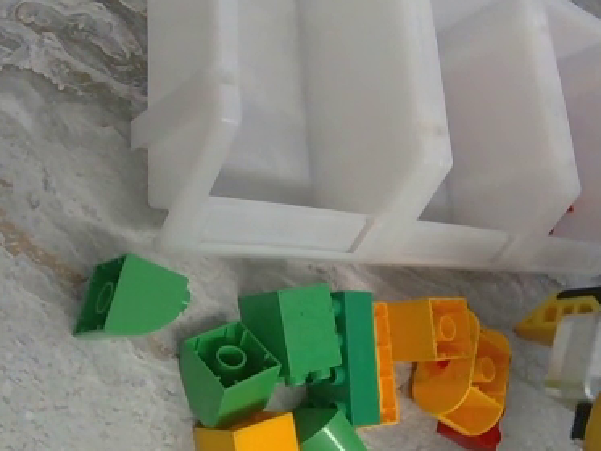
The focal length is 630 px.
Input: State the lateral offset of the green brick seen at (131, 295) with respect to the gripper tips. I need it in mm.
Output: left 51 mm
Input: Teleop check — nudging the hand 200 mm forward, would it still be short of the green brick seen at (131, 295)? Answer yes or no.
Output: no
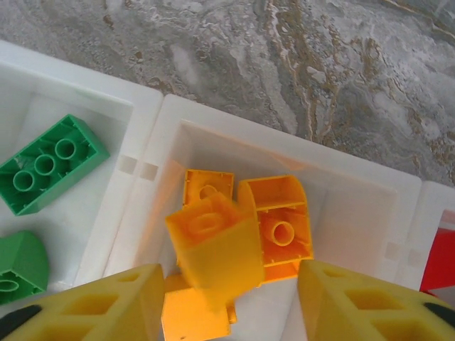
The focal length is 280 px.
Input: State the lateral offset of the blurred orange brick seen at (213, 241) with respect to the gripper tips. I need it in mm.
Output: left 7 mm
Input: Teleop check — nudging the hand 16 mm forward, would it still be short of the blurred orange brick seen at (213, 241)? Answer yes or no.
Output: yes
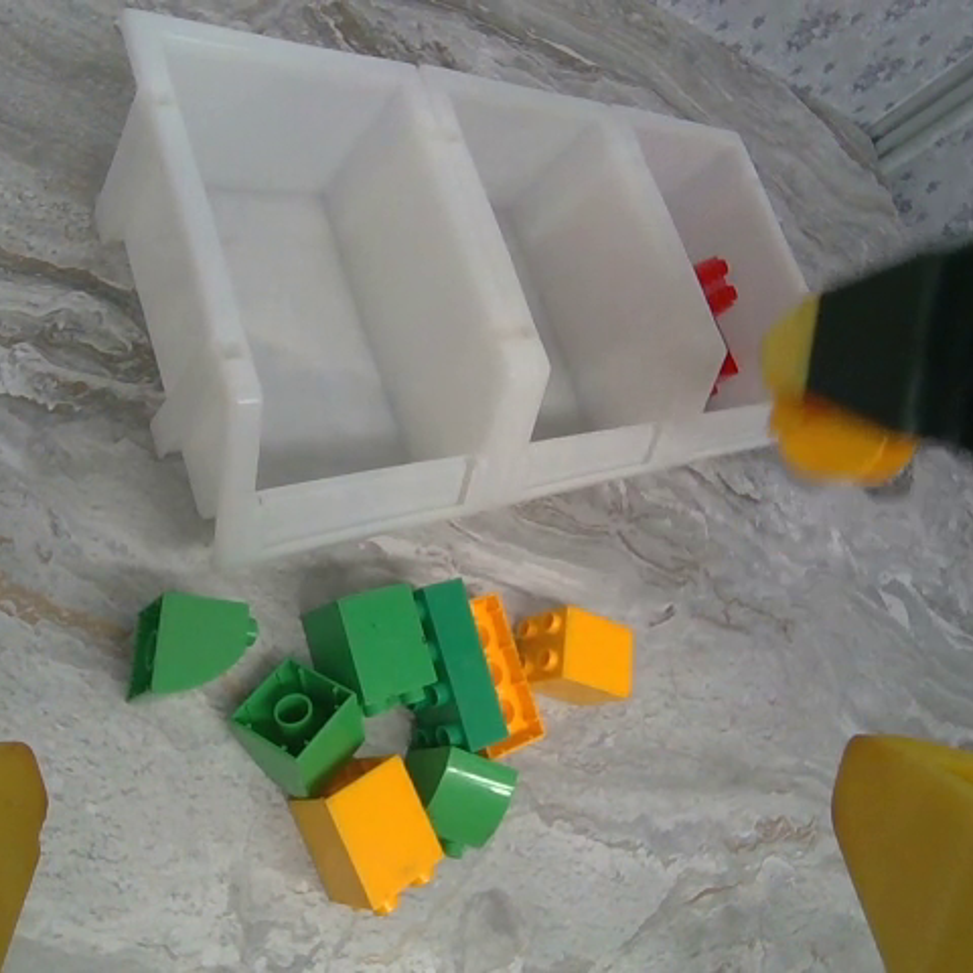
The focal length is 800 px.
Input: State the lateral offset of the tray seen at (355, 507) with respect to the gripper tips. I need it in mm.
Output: left 28 mm
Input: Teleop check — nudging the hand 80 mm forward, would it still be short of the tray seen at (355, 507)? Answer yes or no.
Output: yes
